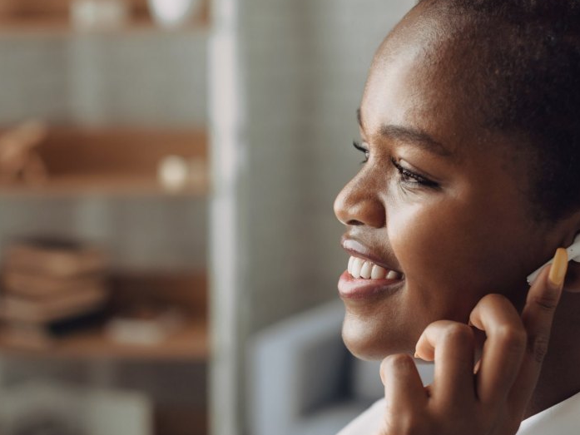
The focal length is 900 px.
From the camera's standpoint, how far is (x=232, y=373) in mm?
2990

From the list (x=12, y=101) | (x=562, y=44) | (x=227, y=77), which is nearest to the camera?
(x=562, y=44)

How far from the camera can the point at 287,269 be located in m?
3.72

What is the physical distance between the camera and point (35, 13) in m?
3.11

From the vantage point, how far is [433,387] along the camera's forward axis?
0.61m

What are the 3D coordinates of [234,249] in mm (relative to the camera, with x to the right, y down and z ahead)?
(-179, 102, 2880)

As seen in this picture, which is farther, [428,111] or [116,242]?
[116,242]

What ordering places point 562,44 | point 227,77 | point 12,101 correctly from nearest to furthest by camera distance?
point 562,44 < point 227,77 < point 12,101

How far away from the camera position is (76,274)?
2909 mm

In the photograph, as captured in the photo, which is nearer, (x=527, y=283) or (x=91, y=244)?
(x=527, y=283)

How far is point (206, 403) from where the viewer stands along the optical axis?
11.3 feet

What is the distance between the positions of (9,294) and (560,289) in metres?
2.52

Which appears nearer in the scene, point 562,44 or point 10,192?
point 562,44

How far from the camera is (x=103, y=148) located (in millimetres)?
3153

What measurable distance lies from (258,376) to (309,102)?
50.0 inches

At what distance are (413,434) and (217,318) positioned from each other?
7.50 ft

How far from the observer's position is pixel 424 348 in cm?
65

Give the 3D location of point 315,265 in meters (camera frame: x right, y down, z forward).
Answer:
(0.11, 0.20, 3.76)

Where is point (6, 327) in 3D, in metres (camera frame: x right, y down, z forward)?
(-0.93, 0.36, 2.94)

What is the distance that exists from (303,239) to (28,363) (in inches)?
47.2

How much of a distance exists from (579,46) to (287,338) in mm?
2348

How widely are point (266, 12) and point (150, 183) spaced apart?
1.07 metres

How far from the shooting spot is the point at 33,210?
3350 mm
